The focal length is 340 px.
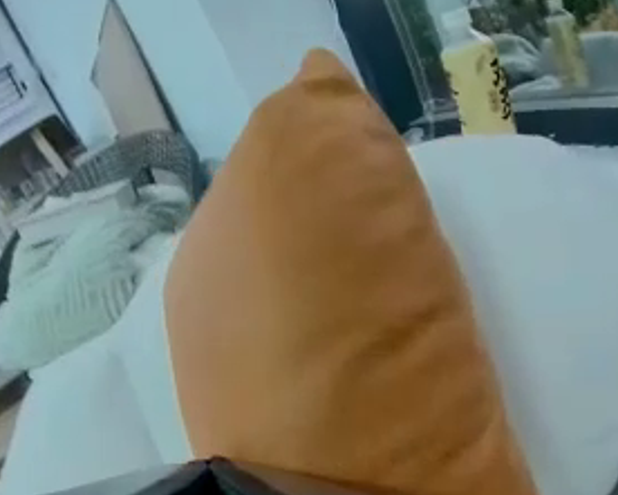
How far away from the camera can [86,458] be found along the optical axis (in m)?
0.248

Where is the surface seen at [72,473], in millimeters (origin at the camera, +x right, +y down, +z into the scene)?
(-229, 232, 238)

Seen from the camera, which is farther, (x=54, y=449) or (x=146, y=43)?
(x=146, y=43)

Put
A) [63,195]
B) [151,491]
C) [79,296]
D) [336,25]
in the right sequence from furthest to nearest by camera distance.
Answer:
[63,195] > [336,25] > [79,296] > [151,491]

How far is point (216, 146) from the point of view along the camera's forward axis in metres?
0.686

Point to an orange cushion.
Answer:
[348, 312]

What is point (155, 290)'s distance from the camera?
0.967 ft

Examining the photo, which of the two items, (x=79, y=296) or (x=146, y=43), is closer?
(x=79, y=296)

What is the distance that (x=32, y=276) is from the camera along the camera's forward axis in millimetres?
453

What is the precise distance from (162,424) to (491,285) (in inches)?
11.30

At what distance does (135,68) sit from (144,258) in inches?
24.41

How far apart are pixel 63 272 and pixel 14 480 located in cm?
28.0

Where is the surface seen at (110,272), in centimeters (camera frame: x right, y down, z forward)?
(-23.7, 2.6, 35.9)

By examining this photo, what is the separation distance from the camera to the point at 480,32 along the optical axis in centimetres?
34.5

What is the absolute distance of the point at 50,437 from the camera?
25.3 centimetres

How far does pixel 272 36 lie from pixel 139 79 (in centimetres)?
45.3

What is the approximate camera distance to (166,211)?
58.9 cm

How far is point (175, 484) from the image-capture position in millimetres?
76
